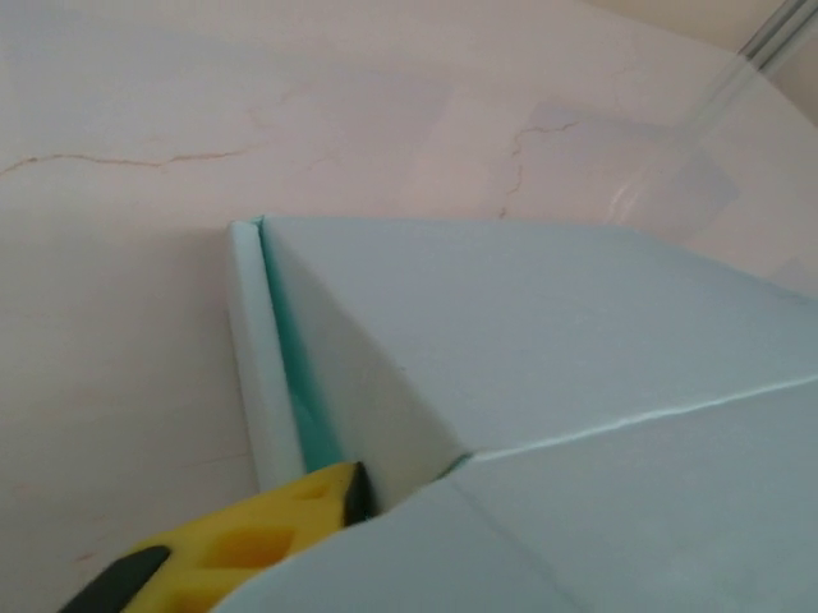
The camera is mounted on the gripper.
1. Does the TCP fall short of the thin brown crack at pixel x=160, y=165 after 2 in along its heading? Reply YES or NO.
YES
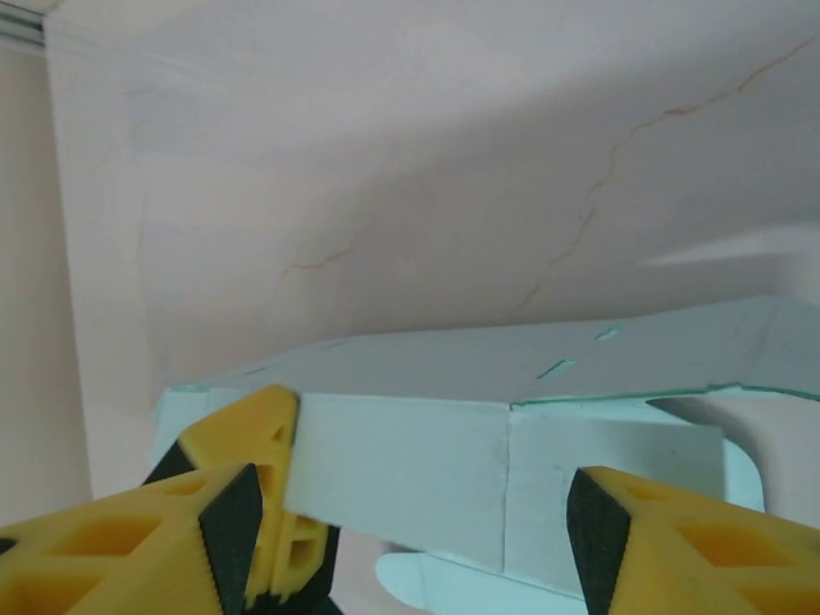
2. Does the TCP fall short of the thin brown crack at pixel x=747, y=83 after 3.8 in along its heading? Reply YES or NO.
YES
